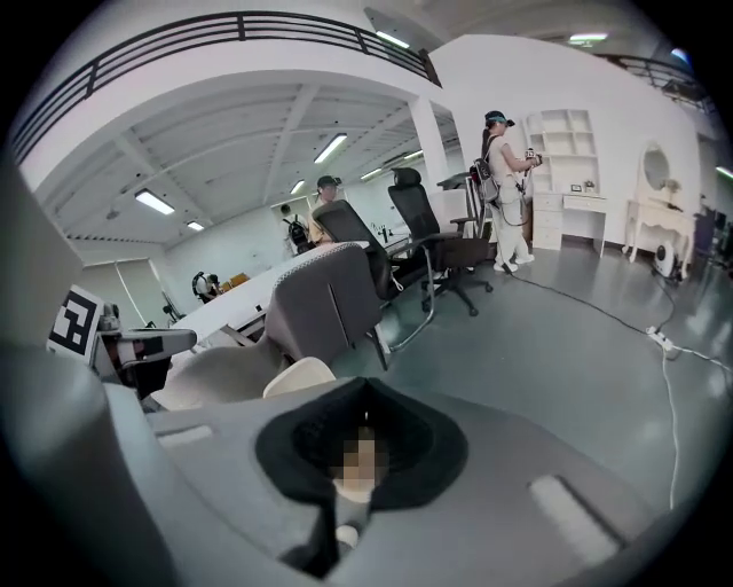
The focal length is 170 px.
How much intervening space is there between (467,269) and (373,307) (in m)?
1.57

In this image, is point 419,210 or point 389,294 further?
point 419,210

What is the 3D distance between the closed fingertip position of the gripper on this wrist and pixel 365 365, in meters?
1.11

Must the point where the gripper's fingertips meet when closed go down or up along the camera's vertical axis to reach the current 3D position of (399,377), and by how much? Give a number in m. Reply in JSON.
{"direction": "down", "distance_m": 0.460}

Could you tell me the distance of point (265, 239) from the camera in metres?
5.02

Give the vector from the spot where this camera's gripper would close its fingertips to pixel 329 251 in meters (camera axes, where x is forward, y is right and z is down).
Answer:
(0.374, -0.103, -0.169)

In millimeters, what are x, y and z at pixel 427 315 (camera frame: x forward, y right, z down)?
(1405, 500, 197)

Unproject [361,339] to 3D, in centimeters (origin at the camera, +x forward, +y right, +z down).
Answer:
(137.9, -5.4, 38.6)

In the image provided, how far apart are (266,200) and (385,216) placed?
3867mm

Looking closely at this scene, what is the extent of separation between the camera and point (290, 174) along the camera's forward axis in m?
4.02

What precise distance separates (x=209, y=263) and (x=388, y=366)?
6307mm

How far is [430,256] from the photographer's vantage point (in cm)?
111.7

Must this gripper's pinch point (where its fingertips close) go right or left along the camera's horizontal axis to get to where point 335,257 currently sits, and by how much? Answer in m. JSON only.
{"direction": "left", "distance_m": 0.088}

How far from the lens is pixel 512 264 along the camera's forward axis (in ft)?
5.27

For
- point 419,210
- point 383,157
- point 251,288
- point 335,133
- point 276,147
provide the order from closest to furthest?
point 251,288, point 419,210, point 276,147, point 335,133, point 383,157

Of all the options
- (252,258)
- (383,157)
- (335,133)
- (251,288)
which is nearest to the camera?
(251,288)

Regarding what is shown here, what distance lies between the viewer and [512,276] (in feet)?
4.87

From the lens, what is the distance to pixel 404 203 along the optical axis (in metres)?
1.25

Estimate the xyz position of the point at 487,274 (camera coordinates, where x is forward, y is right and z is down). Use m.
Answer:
(1.666, 1.295, -0.193)

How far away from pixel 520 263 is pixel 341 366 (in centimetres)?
219.7

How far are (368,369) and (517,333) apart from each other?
3.399 ft

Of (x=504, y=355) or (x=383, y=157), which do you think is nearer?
(x=504, y=355)

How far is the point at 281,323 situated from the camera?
0.47 m

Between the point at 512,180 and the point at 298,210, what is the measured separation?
553.2 centimetres

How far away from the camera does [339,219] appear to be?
847mm

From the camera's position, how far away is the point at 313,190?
5.08 meters

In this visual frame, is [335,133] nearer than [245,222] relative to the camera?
Yes
